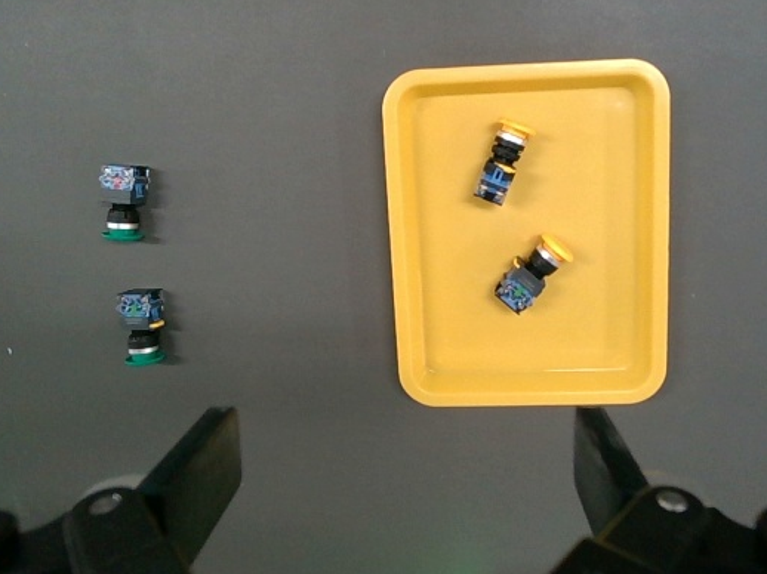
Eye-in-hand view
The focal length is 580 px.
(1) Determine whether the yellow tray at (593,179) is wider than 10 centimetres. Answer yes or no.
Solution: Yes
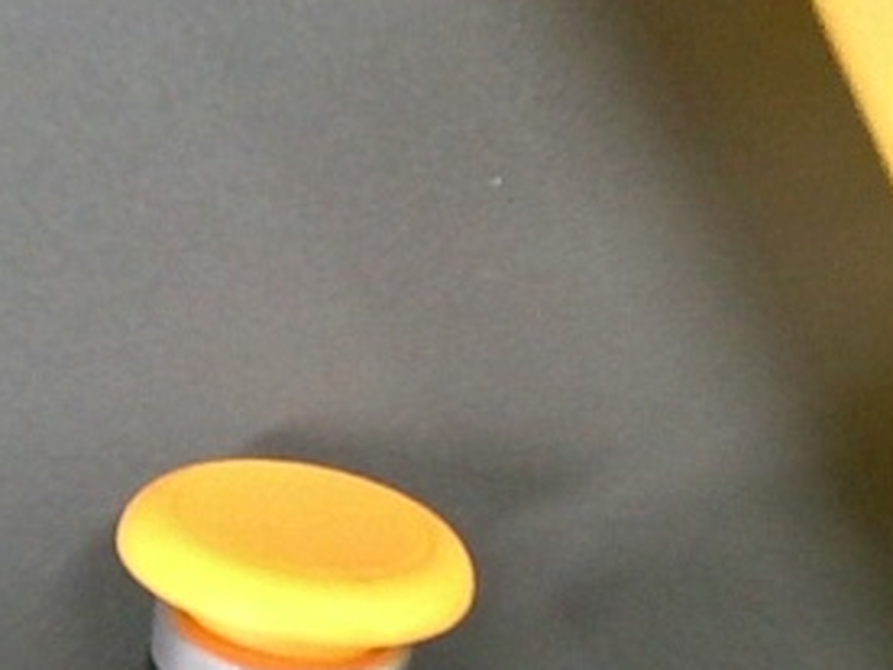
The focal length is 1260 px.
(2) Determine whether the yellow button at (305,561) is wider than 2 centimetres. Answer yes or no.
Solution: Yes
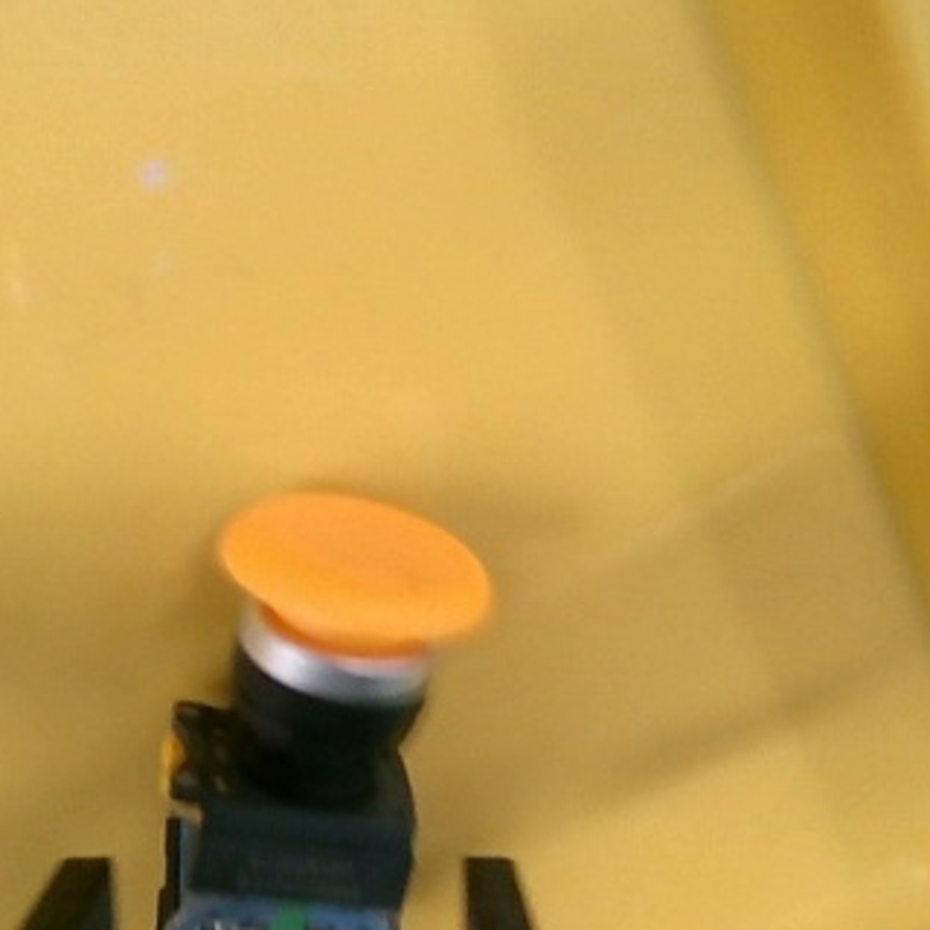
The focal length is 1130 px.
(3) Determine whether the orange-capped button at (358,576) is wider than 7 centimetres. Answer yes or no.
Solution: No
